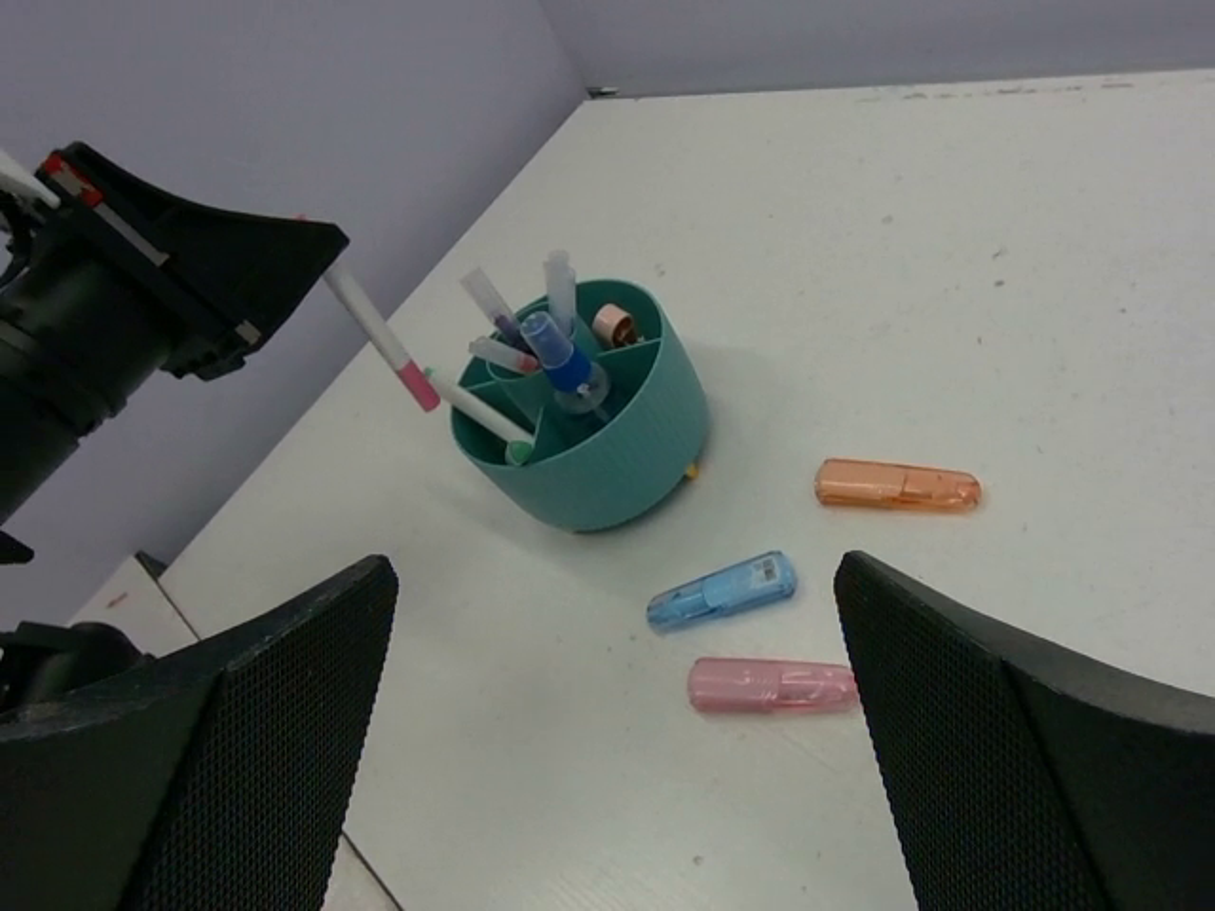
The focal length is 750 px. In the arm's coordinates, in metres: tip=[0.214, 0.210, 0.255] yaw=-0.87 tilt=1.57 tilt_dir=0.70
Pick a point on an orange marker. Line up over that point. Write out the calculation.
Orange marker: pixel (845, 483)
Going straight down, the gripper lands at: (873, 838)
Offset right in the picture ≈ 0.024 m (as if seen from straight overhead; perspective puts the point's pixel left of the landing spot)
Offset up in the picture ≈ 0.174 m
Picture right, in the arm's axes = (cos(yaw), sin(yaw)) = (cos(-0.87), sin(-0.87)) = (0.645, -0.764)
Picture up, in the arm's axes = (-sin(yaw), cos(yaw)) = (0.764, 0.645)
Move = offset right × picture right + offset up × picture up = 0.024 × (0.645, -0.764) + 0.174 × (0.764, 0.645) = (0.148, 0.094) m
Goal = tip + move = (0.214, 0.210) + (0.148, 0.094) = (0.362, 0.304) m
Length of the move = √(0.148² + 0.094²) = 0.175 m
Lined up before moving (within 0.02 m)? 0.175 ≥ 0.02, so no
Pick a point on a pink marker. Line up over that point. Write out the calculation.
Pink marker: pixel (724, 684)
Going straight down, the gripper lands at: (873, 838)
Offset right in the picture ≈ -0.056 m
Offset up in the picture ≈ 0.075 m
Picture right, in the arm's axes = (cos(yaw), sin(yaw)) = (cos(-0.87), sin(-0.87)) = (0.645, -0.764)
Picture up, in the arm's axes = (-sin(yaw), cos(yaw)) = (0.764, 0.645)
Move = offset right × picture right + offset up × picture up = -0.056 × (0.645, -0.764) + 0.075 × (0.764, 0.645) = (0.021, 0.091) m
Goal = tip + move = (0.214, 0.210) + (0.021, 0.091) = (0.235, 0.301) m
Length of the move = √(0.021² + 0.091²) = 0.093 m
Lined up before moving (within 0.02 m)? 0.093 ≥ 0.02, so no
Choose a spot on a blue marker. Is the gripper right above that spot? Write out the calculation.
Blue marker: pixel (762, 579)
Going straight down, the gripper lands at: (873, 838)
Offset right in the picture ≈ -0.029 m
Offset up in the picture ≈ 0.128 m
Picture right, in the arm's axes = (cos(yaw), sin(yaw)) = (cos(-0.87), sin(-0.87)) = (0.645, -0.764)
Picture up, in the arm's axes = (-sin(yaw), cos(yaw)) = (0.764, 0.645)
Move = offset right × picture right + offset up × picture up = -0.029 × (0.645, -0.764) + 0.128 × (0.764, 0.645) = (0.079, 0.105) m
Goal = tip + move = (0.214, 0.210) + (0.079, 0.105) = (0.293, 0.315) m
Length of the move = √(0.079² + 0.105²) = 0.131 m
Lined up (within 0.02 m)? 0.131 ≥ 0.02, so no
